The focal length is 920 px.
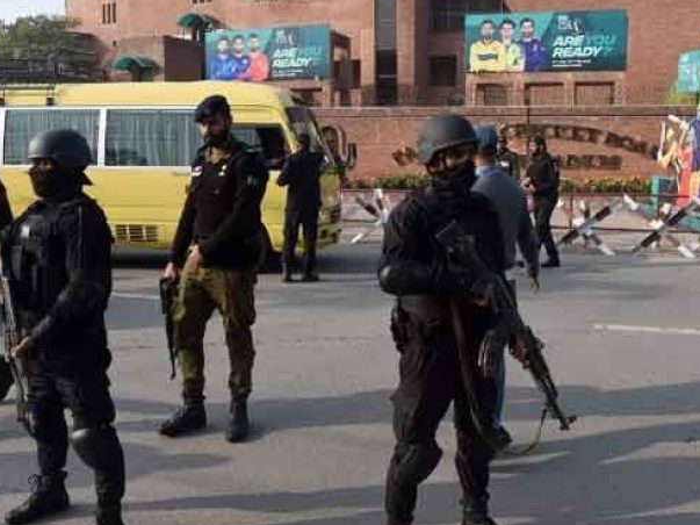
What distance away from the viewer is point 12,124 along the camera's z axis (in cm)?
1259

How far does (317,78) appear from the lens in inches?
1568

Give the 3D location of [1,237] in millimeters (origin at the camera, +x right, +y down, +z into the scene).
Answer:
(-1424, -102, 3823)

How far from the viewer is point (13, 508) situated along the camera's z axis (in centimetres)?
422

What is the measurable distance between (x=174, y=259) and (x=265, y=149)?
6.65m

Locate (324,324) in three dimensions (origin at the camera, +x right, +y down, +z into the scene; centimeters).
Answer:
(-23, 56, 841)

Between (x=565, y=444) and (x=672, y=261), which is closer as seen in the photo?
(x=565, y=444)

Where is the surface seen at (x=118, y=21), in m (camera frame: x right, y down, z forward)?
(-17.61, -18.38, 70.91)

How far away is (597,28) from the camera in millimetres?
33563

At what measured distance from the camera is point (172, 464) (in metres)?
4.80

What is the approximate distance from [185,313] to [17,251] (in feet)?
4.79

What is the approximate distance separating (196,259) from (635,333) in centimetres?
438

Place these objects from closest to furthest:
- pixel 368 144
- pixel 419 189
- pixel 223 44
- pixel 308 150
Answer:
1. pixel 419 189
2. pixel 308 150
3. pixel 368 144
4. pixel 223 44

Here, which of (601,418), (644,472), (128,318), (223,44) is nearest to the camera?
(644,472)

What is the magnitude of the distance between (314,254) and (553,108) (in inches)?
733

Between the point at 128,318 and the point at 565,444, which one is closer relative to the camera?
the point at 565,444

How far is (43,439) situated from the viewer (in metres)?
4.01

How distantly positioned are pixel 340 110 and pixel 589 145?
8.34 m

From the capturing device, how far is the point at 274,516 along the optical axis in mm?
4120

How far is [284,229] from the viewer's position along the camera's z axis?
11.0 metres

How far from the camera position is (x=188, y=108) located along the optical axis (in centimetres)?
1190

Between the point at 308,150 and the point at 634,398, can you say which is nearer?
the point at 634,398

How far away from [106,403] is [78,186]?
88cm
